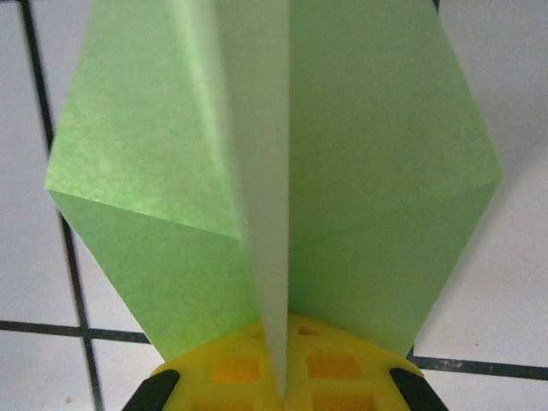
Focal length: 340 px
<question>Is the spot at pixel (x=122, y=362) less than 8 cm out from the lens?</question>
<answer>No.</answer>
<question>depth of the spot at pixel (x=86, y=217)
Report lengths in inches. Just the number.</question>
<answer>3.4</answer>
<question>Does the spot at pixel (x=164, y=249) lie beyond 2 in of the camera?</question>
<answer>Yes.</answer>
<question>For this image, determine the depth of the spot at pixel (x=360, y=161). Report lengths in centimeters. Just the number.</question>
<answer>7.8</answer>
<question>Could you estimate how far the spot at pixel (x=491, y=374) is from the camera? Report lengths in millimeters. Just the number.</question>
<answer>90</answer>
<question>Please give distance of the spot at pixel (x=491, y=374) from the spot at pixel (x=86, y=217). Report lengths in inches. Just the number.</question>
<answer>4.5</answer>
